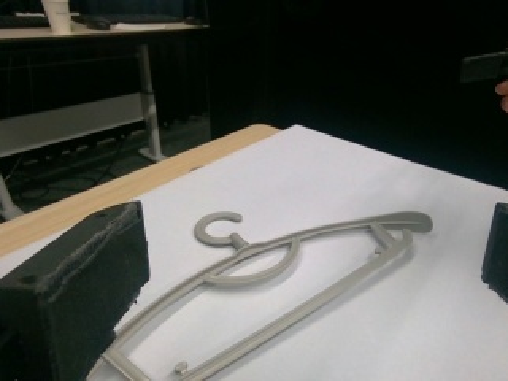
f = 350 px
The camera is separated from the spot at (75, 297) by 6 centimetres.
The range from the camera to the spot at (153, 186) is 55 centimetres.
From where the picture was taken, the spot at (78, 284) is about 6 centimetres away.
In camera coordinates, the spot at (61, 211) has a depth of 48 centimetres.
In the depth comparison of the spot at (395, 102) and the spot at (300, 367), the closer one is the spot at (300, 367).
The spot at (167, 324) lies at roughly 31 centimetres from the camera.
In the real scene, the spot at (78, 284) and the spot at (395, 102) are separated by 113 centimetres, point to point.
